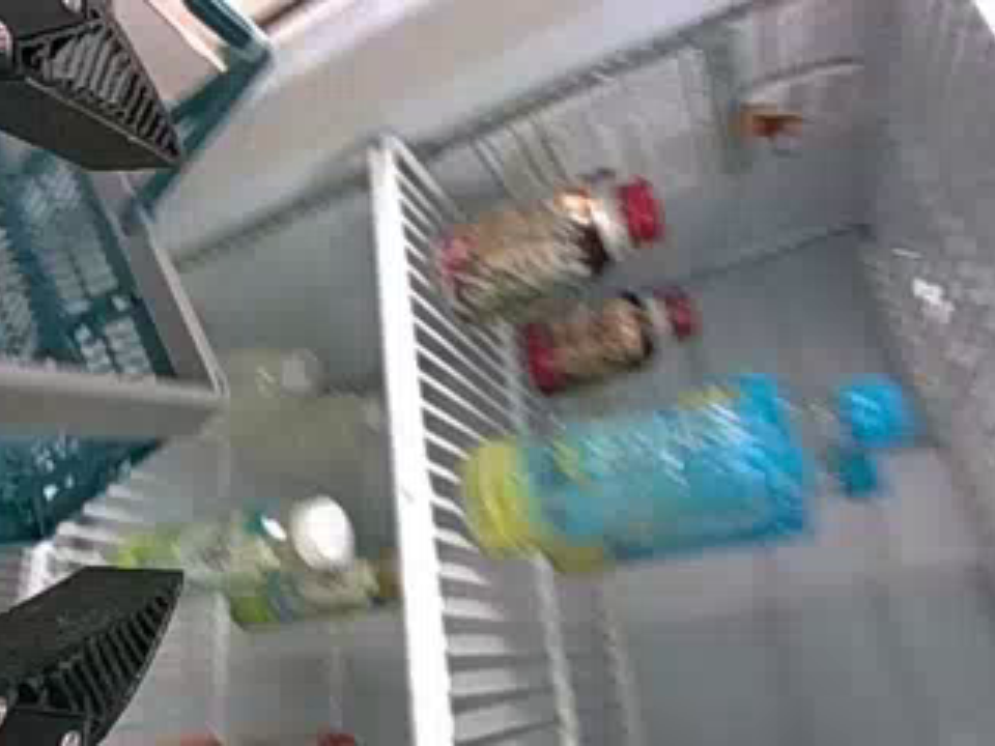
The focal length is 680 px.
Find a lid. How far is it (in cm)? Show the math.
Position in the image: (318, 520)
Opposite edges: (321, 495), (321, 567)
Span in pixels = 567 - 495 = 72 px
True span ≈ 4.4 cm
Distance = focal length × true span / span in pixels = 680 × 4.4 / 72 = 41.6 cm
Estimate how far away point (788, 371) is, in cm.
57.2
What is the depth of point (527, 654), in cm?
37.8
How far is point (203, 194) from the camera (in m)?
0.453
